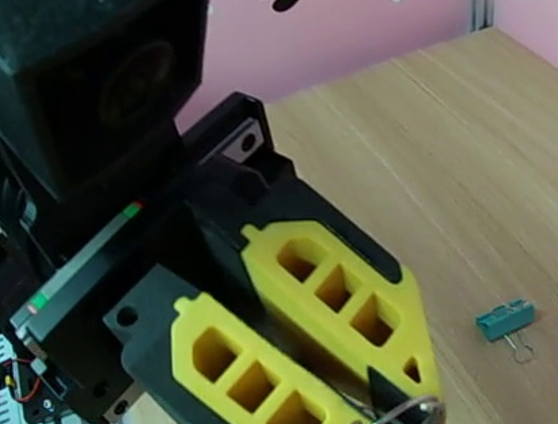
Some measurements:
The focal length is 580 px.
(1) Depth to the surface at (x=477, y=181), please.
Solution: about 24.9 in
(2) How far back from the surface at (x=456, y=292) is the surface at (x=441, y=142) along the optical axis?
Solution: about 6.2 in
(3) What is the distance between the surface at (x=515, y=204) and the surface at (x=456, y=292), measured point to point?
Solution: about 5.5 in
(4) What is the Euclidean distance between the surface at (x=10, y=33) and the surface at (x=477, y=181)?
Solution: about 24.5 in
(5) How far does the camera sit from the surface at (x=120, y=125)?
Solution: about 3.8 in
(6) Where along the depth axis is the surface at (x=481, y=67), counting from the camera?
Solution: about 31.3 in
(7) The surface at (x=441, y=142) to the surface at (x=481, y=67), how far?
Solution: about 7.6 in
